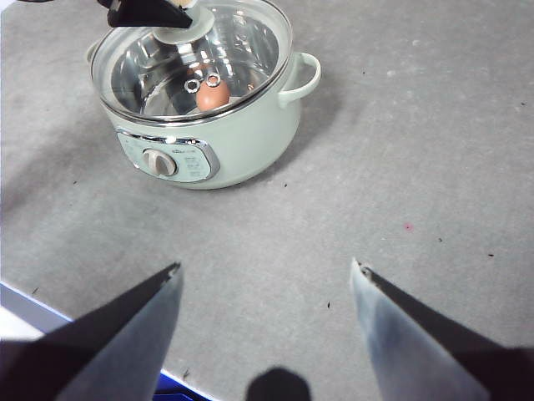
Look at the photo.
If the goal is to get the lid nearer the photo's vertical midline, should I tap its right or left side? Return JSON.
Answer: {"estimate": "left"}
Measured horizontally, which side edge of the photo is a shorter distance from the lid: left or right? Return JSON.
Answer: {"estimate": "left"}
